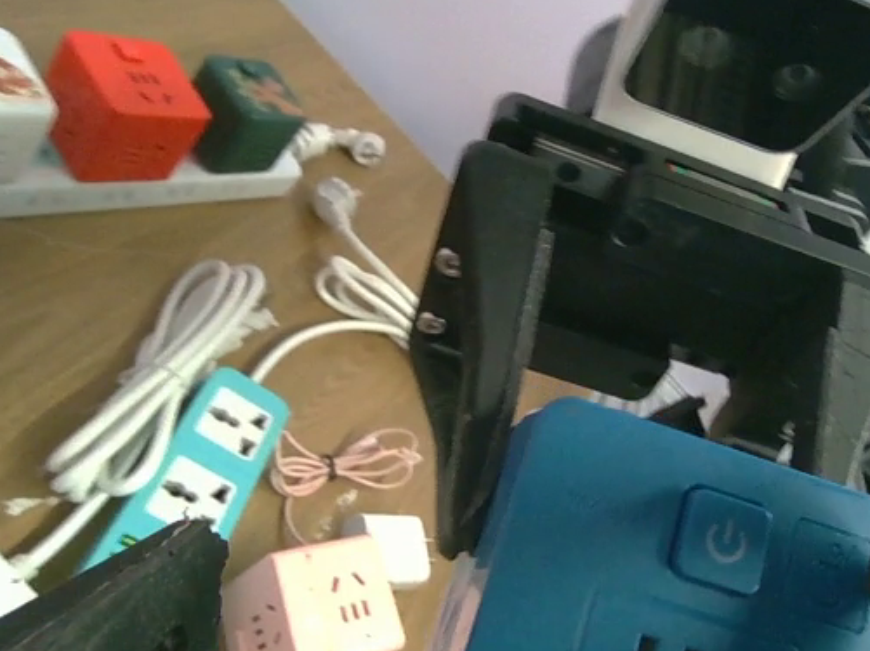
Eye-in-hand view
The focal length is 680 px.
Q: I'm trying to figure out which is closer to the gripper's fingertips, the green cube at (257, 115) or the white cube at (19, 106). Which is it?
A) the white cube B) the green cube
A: A
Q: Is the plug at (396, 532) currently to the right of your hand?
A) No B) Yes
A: A
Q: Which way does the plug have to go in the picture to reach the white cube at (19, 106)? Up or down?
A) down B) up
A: B
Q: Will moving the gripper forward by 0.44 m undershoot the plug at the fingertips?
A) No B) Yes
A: A
